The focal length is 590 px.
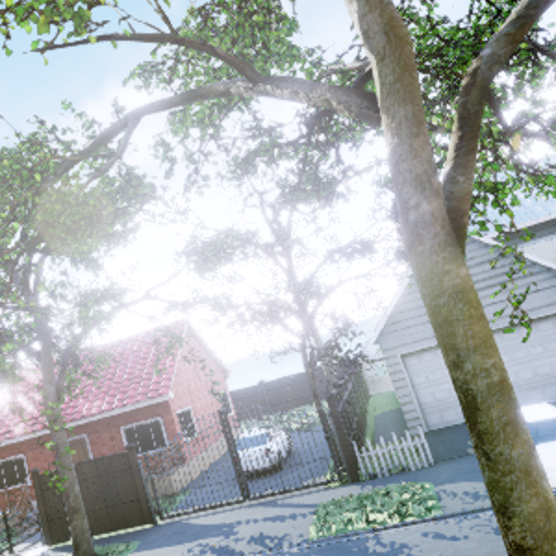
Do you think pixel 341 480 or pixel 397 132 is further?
pixel 341 480

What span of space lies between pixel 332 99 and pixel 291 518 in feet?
42.4

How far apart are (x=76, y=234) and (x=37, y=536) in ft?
50.7

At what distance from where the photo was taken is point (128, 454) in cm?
1940

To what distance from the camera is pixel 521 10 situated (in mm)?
6039

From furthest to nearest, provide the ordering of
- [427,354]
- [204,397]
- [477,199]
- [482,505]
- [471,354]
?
[204,397]
[427,354]
[482,505]
[477,199]
[471,354]

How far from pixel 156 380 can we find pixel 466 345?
2155 centimetres

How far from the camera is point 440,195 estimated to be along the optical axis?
5.70 metres

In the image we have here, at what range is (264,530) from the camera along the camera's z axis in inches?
626

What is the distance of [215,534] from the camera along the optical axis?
54.4ft

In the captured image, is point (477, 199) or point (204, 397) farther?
point (204, 397)

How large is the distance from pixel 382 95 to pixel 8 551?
21.7 m

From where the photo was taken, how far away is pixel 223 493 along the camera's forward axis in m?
20.9

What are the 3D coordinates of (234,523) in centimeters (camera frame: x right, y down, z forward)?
(-138, 690, 1717)

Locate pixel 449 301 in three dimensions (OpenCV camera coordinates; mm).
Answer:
(1421, 184, 5560)

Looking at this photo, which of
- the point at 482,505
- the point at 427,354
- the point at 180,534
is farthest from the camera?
the point at 427,354

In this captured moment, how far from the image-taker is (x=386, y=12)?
5.93 m

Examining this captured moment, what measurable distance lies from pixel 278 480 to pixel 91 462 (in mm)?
6376

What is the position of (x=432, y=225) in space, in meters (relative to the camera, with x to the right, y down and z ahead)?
(1.31, -0.49, 5.63)

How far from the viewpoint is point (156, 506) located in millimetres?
21402

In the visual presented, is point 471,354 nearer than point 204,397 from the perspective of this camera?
Yes

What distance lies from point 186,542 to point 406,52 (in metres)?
14.8

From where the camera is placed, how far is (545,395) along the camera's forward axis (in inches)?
776
